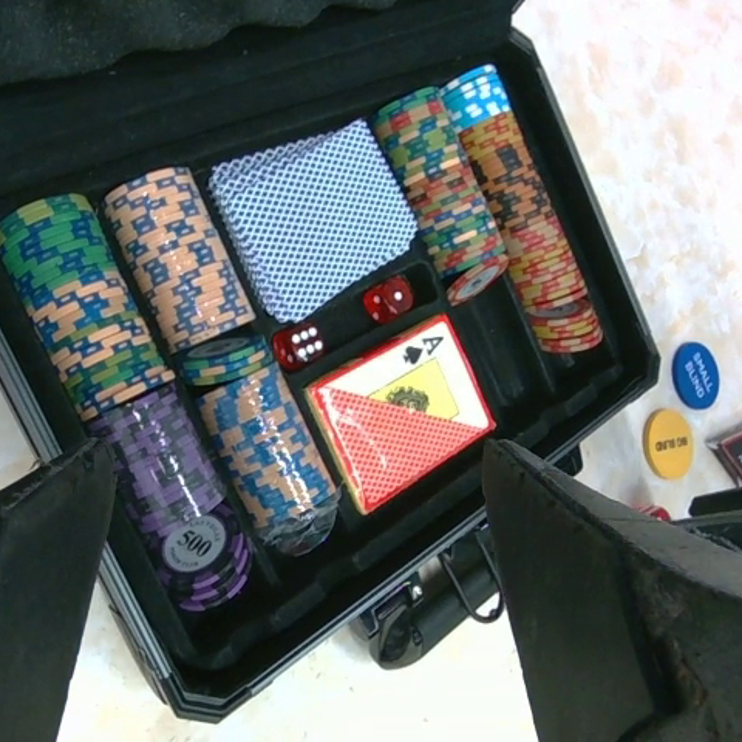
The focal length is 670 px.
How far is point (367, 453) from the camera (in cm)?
31.1
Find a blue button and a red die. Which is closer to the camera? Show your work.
Blue button: pixel (693, 359), depth ≈ 47.4 cm
Red die: pixel (297, 343), depth ≈ 30.5 cm
Comparison: 30.5 < 47.4
Closer: red die
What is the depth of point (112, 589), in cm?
23.3
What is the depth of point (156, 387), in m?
0.255
